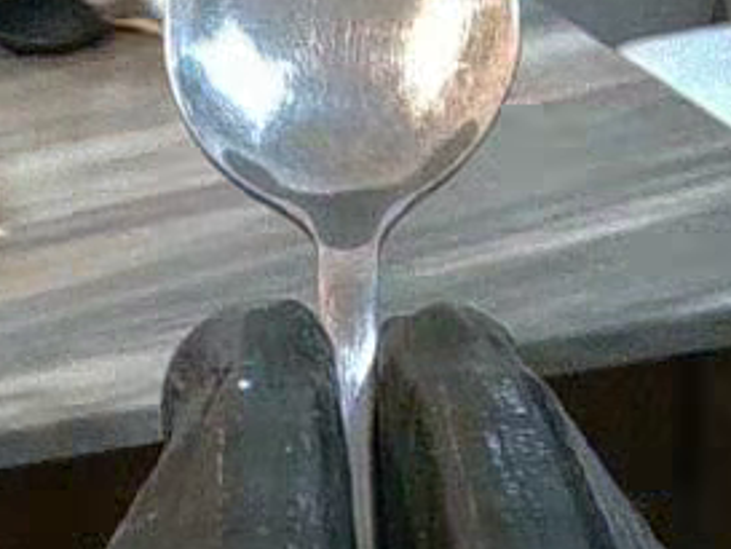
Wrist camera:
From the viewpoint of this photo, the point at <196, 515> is 65 mm away.
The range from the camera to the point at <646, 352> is 372 mm.
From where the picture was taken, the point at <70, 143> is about 635 mm away.
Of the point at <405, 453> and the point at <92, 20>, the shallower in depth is the point at <405, 453>.
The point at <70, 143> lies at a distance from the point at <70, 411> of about 314 mm.
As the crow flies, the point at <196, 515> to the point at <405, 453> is 18 mm.
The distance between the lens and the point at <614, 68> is 625 mm.
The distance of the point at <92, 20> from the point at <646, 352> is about 639 mm.
